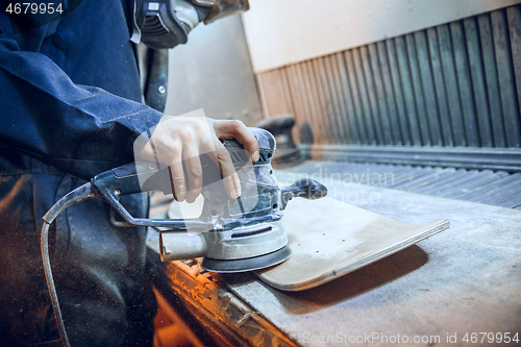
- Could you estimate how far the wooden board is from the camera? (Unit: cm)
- roughly 80.8 centimeters
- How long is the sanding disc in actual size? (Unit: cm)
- roughly 14.8 centimeters
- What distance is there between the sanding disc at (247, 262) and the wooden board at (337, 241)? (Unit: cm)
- roughly 16.4 centimeters
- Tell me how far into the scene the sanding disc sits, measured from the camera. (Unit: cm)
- roughly 76.1 centimeters
